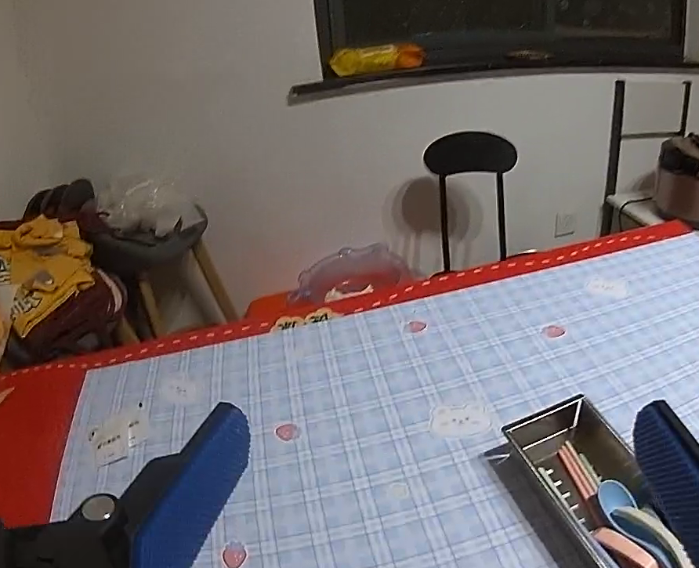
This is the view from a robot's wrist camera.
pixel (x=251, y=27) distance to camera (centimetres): 112.0
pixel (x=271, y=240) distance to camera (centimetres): 142.0
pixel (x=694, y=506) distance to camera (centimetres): 6.6
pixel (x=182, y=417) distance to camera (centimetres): 55.7
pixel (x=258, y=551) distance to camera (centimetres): 39.7
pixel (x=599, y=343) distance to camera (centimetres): 54.6
